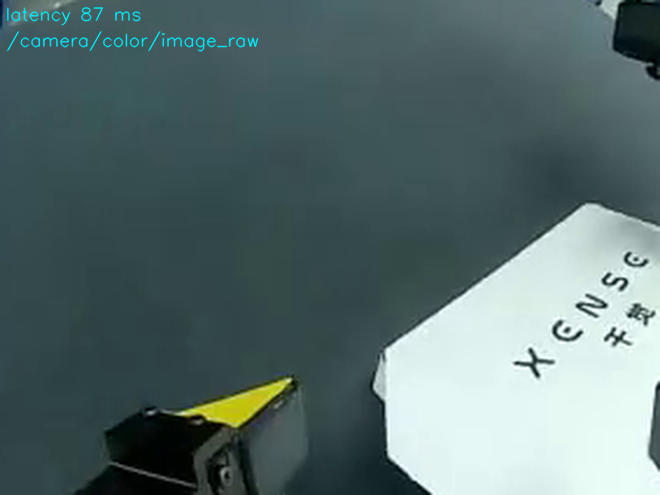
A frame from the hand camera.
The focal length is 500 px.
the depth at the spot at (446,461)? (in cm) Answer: 19.4cm
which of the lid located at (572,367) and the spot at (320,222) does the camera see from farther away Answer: The spot at (320,222)
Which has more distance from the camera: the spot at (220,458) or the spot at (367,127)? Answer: The spot at (367,127)
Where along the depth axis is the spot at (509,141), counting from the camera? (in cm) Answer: 40.3cm
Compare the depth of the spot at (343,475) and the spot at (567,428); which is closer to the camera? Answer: The spot at (567,428)
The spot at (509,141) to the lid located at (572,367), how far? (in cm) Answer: 24.4cm
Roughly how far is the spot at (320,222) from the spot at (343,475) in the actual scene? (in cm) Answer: 16.2cm
